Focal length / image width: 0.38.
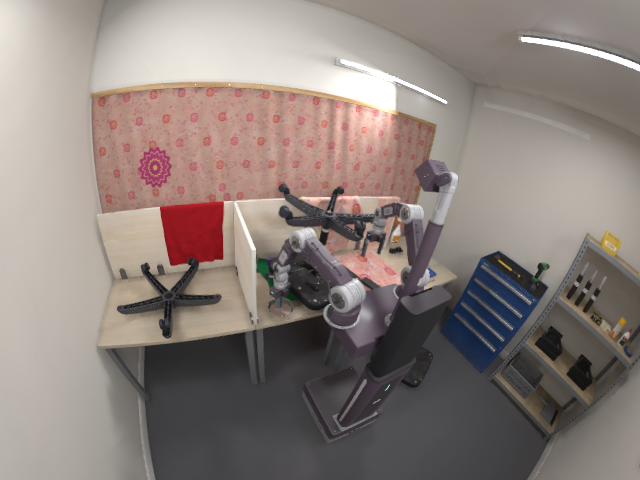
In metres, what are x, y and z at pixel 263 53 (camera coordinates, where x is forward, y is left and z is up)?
(1.132, 0.337, 1.112)

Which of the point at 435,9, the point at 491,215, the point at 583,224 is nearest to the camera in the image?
the point at 435,9

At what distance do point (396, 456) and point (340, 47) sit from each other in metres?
2.828

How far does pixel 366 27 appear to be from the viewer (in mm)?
1254

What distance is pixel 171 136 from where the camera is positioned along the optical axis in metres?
1.146

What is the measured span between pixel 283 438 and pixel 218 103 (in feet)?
7.061

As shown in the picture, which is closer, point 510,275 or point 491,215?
point 510,275

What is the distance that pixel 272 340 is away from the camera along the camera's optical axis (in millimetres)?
1999

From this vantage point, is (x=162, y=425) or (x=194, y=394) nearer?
(x=162, y=425)

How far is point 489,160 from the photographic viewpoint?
79.62 inches

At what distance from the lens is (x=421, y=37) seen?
127.1 centimetres

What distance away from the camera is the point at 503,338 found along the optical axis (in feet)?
5.283

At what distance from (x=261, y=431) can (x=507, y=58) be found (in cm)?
310.7

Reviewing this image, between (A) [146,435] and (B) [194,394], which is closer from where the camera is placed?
(A) [146,435]

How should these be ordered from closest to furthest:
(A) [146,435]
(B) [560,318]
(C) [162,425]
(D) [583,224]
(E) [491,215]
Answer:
1. (A) [146,435]
2. (C) [162,425]
3. (D) [583,224]
4. (B) [560,318]
5. (E) [491,215]

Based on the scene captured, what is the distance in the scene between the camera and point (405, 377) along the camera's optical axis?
5.619 feet

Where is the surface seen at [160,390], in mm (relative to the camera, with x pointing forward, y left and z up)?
(1314, 1200, -1133)

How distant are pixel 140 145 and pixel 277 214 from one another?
1.001 meters

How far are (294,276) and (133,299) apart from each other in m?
1.055

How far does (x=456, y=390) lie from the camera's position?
1.652m

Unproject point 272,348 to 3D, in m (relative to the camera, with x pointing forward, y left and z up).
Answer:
(1.923, 0.407, -0.929)

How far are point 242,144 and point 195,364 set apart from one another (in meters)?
1.692

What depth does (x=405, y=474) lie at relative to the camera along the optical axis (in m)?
1.028
